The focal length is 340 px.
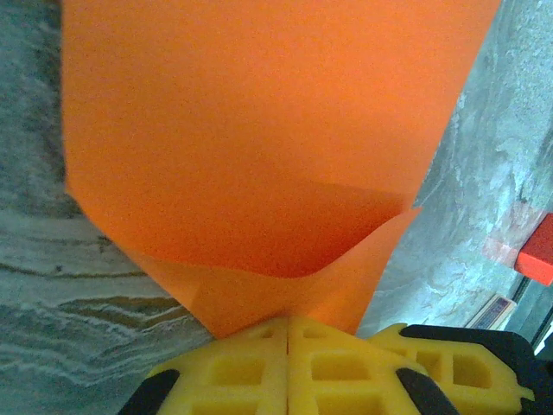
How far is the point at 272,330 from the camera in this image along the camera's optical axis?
0.080m

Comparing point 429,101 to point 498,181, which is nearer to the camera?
point 429,101

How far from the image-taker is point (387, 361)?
0.212 feet

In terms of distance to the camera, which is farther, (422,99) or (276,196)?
(422,99)

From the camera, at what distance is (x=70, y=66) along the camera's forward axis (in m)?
0.039

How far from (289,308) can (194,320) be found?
2.7 cm

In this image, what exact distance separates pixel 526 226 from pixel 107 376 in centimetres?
31.8

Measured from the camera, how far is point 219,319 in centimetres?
7.3

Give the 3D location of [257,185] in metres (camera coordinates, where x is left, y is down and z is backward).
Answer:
(0.004, -0.004, -0.066)

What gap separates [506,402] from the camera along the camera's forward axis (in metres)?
0.087

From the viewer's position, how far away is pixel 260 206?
6.9cm

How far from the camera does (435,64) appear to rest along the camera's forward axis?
0.088m

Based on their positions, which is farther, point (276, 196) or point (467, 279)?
point (467, 279)

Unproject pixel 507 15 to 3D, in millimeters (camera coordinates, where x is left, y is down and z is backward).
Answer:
(-71, -60, -104)

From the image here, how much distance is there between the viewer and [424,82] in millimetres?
88

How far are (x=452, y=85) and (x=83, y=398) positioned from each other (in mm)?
117

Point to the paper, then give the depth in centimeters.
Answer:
[259,147], 6.2 centimeters

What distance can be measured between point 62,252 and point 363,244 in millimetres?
76
